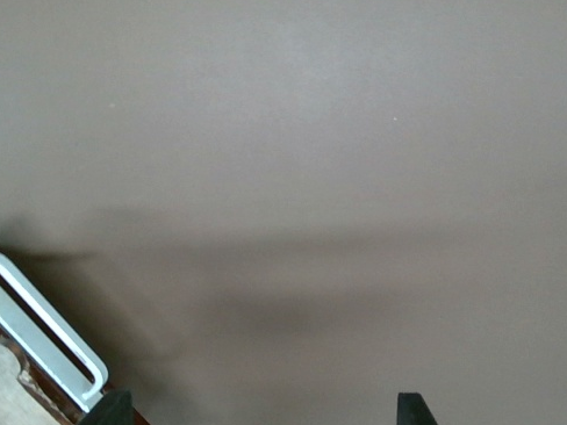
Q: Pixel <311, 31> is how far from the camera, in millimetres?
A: 511 mm
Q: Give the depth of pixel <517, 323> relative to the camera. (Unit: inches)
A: 22.2 in
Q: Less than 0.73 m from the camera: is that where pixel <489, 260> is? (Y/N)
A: Y
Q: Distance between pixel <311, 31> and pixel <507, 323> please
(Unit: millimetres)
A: 432 mm
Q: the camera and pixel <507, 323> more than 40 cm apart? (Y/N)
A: Y
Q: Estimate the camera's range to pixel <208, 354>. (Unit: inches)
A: 23.4 in
